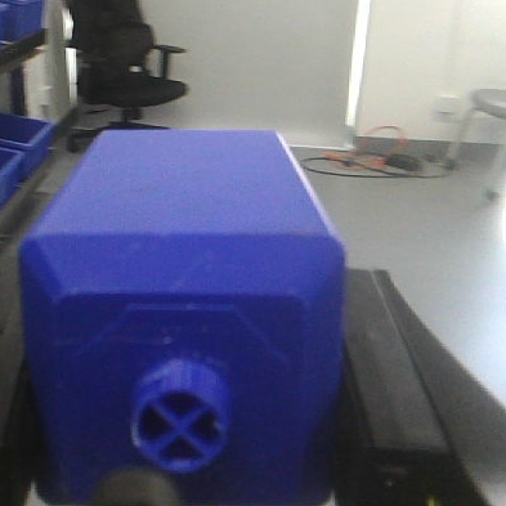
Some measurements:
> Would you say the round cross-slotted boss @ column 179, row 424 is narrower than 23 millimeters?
Yes
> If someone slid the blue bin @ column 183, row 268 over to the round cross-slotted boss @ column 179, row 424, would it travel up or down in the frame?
Down
